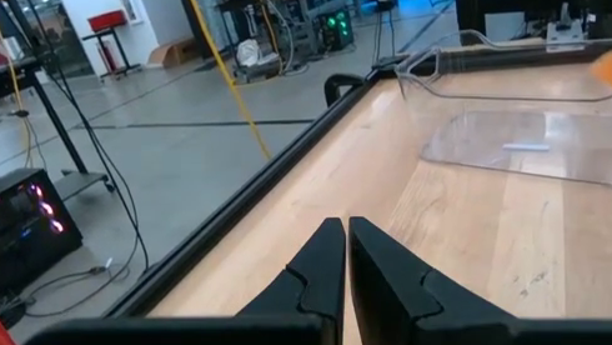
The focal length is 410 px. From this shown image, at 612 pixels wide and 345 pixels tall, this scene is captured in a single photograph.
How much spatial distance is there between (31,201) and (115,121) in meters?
2.649

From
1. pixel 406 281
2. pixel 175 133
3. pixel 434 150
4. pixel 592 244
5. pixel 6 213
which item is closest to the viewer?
pixel 406 281

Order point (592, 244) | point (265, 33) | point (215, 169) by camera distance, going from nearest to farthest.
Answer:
point (592, 244) < point (215, 169) < point (265, 33)

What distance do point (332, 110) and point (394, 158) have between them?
0.201 m

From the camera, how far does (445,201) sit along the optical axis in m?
0.399

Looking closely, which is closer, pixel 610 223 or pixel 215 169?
pixel 610 223

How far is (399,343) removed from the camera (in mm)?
65

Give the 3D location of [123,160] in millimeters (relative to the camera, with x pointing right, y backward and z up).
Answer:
(-1597, -3511, 105)

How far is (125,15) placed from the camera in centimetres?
604.3

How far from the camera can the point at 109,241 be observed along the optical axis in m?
2.346

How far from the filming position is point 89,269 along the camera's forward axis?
7.028 ft

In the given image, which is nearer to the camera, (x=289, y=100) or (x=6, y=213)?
(x=6, y=213)

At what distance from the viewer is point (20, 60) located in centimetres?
272.2

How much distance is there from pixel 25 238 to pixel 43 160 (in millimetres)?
1868

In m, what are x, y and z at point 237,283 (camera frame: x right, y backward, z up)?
(-0.061, -0.366, -0.099)

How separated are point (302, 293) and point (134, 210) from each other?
275.9 cm

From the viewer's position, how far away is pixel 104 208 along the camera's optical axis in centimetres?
279.4

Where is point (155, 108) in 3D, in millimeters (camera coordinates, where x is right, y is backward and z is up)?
(-1828, -4874, 783)

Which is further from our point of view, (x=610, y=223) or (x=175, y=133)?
(x=175, y=133)

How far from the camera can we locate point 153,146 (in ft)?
11.880

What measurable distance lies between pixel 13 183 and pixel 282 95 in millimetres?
2492

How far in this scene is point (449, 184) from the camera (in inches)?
16.68

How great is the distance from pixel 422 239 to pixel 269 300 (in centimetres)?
31.7
